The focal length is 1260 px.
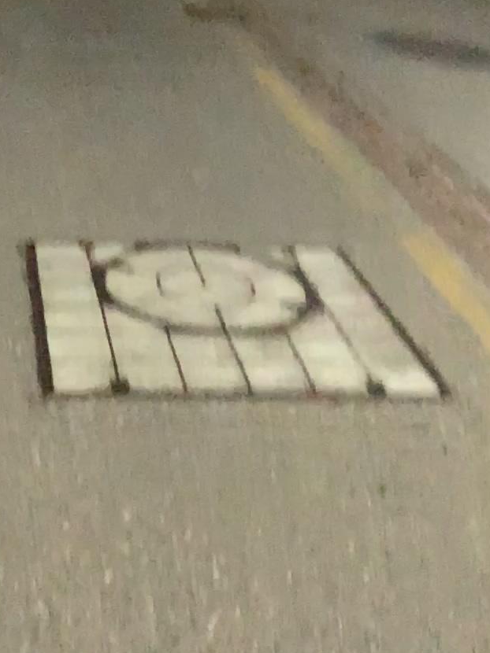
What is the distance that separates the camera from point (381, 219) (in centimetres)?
482

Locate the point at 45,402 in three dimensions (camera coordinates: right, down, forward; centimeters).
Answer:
(-52, 20, 329)

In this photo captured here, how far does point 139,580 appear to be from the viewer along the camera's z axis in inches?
105

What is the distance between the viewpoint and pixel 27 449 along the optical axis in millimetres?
3074

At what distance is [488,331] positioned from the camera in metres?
3.97

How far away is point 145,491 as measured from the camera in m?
2.97

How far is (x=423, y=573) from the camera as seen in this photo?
2796 millimetres

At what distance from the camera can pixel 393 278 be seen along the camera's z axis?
14.1 feet

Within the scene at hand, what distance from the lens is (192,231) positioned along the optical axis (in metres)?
4.53

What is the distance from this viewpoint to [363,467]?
3163 millimetres

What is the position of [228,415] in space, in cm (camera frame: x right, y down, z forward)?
(-5, 23, 333)
